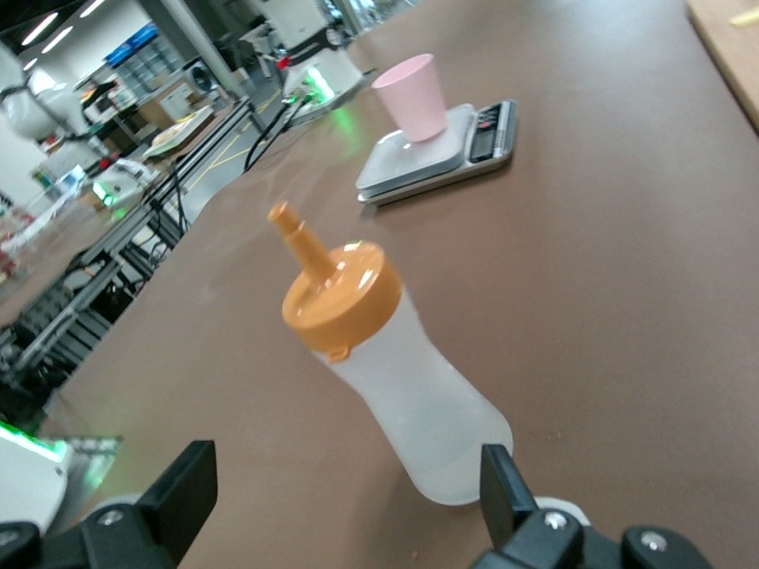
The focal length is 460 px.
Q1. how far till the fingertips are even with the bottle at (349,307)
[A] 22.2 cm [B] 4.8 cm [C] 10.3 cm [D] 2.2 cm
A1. [D] 2.2 cm

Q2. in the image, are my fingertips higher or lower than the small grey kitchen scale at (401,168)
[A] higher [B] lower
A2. [B] lower

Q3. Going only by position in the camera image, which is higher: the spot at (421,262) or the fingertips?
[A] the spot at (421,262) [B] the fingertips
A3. [A] the spot at (421,262)

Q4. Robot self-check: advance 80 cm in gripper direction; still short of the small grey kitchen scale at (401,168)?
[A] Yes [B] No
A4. [B] No

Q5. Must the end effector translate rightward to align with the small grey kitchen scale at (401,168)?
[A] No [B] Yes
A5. [B] Yes

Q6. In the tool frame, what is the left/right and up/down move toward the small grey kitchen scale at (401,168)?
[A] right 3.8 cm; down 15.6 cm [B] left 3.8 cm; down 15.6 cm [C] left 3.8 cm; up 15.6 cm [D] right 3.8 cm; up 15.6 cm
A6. [D] right 3.8 cm; up 15.6 cm

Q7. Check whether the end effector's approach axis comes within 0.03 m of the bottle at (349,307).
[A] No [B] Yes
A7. [A] No

